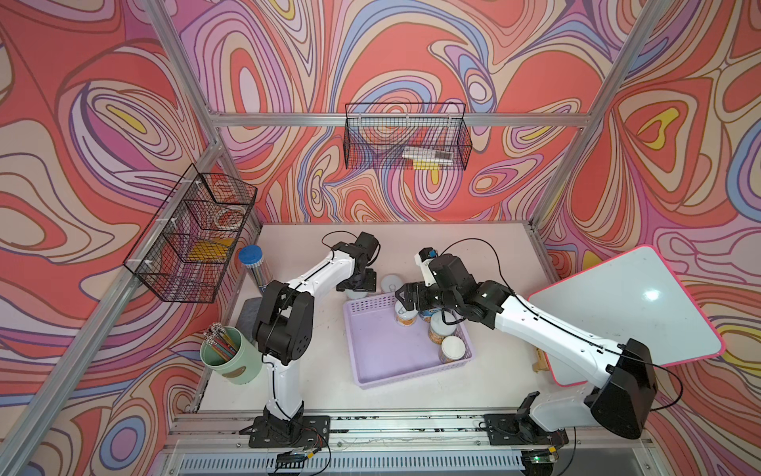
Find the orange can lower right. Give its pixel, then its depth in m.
(452, 347), 0.812 m
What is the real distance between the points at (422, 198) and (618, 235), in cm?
64.1
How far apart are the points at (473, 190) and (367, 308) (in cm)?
62.7
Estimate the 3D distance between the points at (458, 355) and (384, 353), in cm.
22.0
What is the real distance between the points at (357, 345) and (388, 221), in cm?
56.9
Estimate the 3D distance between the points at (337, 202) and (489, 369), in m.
0.813
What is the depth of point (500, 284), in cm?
56.9
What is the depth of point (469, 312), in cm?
55.7
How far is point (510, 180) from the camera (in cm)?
111.2
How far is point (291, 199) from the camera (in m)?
1.170
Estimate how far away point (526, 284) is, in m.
1.035
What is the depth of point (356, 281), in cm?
81.1
